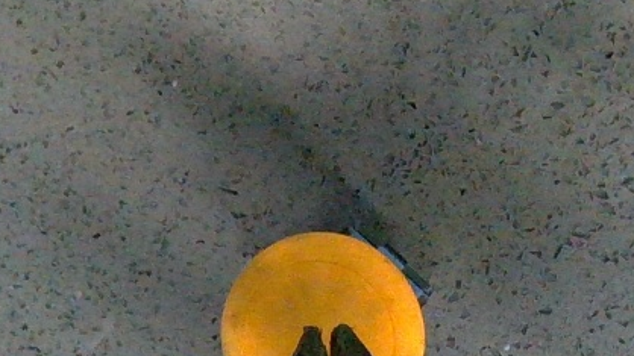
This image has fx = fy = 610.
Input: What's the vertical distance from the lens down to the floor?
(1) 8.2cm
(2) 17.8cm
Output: 2
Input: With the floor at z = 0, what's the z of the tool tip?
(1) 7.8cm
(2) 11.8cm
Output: 1
